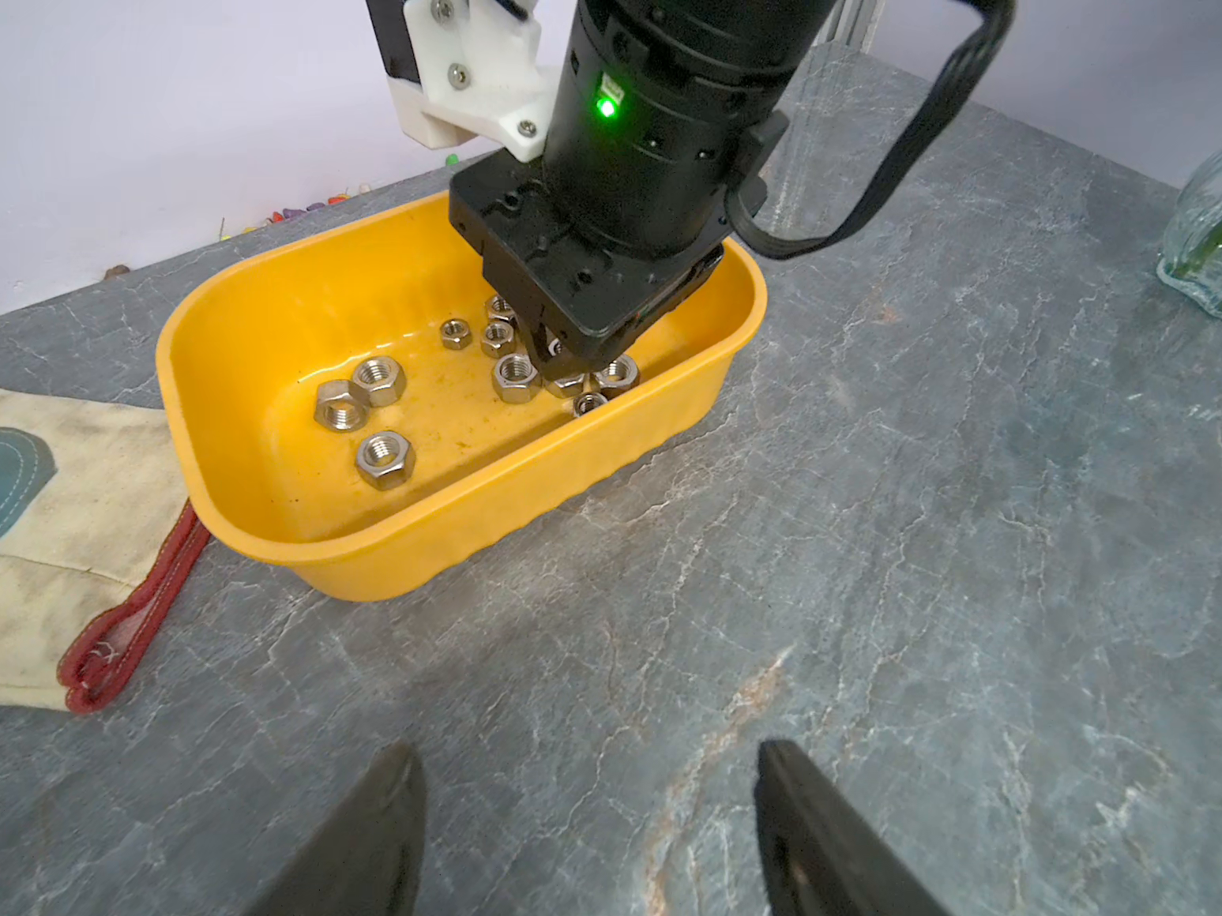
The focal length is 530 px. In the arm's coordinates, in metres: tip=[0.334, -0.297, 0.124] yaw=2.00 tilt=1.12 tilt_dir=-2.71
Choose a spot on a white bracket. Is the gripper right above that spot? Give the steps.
White bracket: at (483, 93)
Going straight down, the gripper lands at: (580, 832)
Gap right in the picture ≈ -0.029 m
Gap up in the picture ≈ 0.153 m
Picture right, in the arm's axes = (cos(yaw), sin(yaw)) = (cos(2.00), sin(2.00)) = (-0.416, 0.909)
Picture up, in the arm's axes = (-sin(yaw), cos(yaw)) = (-0.909, -0.416)
Move = gap right · picture right + gap up · picture up = -0.029 · (-0.416, 0.909) + 0.153 · (-0.909, -0.416) = (-0.127, -0.090) m
New position = tip + move = (0.334, -0.297) + (-0.127, -0.090) = (0.207, -0.387) m
Length of the move = √((-0.127)² + (-0.090)²) = 0.156 m
Lined up (within 0.02 m)? 0.156 ≥ 0.02, so no
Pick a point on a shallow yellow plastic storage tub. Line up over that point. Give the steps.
Shallow yellow plastic storage tub: at (351, 294)
Going straight down, the gripper lands at: (580, 832)
Gap right in the picture ≈ -0.121 m
Gap up in the picture ≈ 0.219 m
Picture right, in the arm's axes = (cos(yaw), sin(yaw)) = (cos(2.00), sin(2.00)) = (-0.416, 0.909)
Picture up, in the arm's axes = (-sin(yaw), cos(yaw)) = (-0.909, -0.416)
Move = gap right · picture right + gap up · picture up = -0.121 · (-0.416, 0.909) + 0.219 · (-0.909, -0.416) = (-0.149, -0.201) m
New position = tip + move = (0.334, -0.297) + (-0.149, -0.201) = (0.185, -0.498) m
Length of the move = √((-0.149)² + (-0.201)²) = 0.250 m
Lined up already (within 0.02 m)? 0.250 ≥ 0.02, so no
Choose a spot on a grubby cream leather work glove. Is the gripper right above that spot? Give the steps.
Grubby cream leather work glove: at (9, 531)
Going straight down, the gripper lands at: (580, 832)
Gap right in the picture ≈ -0.252 m
Gap up in the picture ≈ 0.103 m
Picture right, in the arm's axes = (cos(yaw), sin(yaw)) = (cos(2.00), sin(2.00)) = (-0.416, 0.909)
Picture up, in the arm's axes = (-sin(yaw), cos(yaw)) = (-0.909, -0.416)
Move = gap right · picture right + gap up · picture up = -0.252 · (-0.416, 0.909) + 0.103 · (-0.909, -0.416) = (0.011, -0.272) m
New position = tip + move = (0.334, -0.297) + (0.011, -0.272) = (0.345, -0.569) m
Length of the move = √(0.011² + (-0.272)²) = 0.272 m
Lined up (within 0.02 m)? 0.272 ≥ 0.02, so no
